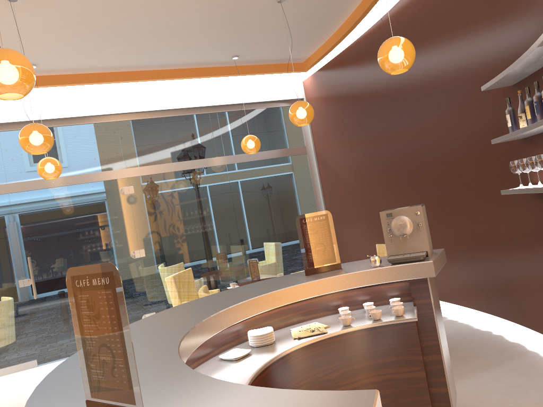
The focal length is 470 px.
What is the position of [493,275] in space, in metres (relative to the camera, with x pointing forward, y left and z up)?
(4.77, -2.25, -0.73)

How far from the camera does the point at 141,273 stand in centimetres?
730

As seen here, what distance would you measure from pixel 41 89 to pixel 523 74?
20.0 feet

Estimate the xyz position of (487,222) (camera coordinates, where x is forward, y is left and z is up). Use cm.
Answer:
(471, -216, -19)

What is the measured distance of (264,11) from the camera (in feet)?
18.9

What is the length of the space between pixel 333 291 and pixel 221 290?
5.01 m

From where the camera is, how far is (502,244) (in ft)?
14.8

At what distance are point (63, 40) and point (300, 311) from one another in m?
4.48

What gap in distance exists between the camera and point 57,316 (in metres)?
6.81

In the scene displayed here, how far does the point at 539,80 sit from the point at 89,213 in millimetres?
6051

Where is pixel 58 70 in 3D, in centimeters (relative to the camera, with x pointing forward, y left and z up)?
(644, 291, 183)

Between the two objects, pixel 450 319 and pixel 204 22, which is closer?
pixel 450 319

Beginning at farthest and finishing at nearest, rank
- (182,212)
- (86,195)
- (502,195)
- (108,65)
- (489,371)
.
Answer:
1. (182,212)
2. (86,195)
3. (108,65)
4. (502,195)
5. (489,371)

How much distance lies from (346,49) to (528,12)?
3845 mm

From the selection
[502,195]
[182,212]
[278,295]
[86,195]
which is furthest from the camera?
[182,212]

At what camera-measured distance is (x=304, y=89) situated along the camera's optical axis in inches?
335

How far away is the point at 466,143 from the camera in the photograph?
4.82 m

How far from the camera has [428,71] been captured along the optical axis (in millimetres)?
5319

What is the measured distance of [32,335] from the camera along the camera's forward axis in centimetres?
668

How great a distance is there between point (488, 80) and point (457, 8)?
0.86 meters

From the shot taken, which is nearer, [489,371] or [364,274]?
[364,274]

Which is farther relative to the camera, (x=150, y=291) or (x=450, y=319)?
(x=150, y=291)

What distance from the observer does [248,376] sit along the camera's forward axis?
2.23m
